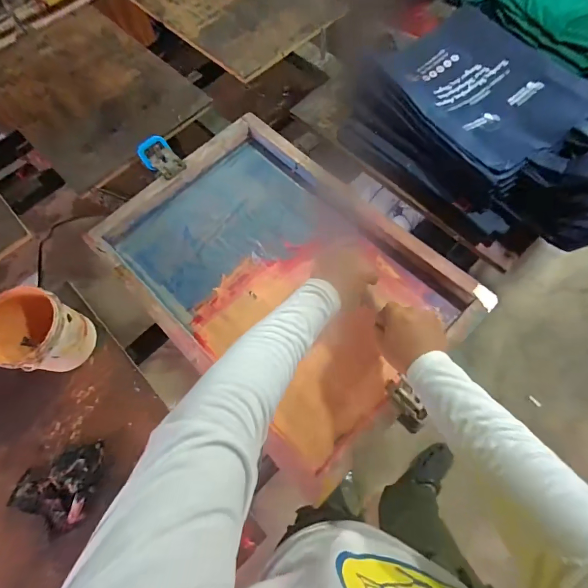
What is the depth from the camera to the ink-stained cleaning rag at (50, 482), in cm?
55.4
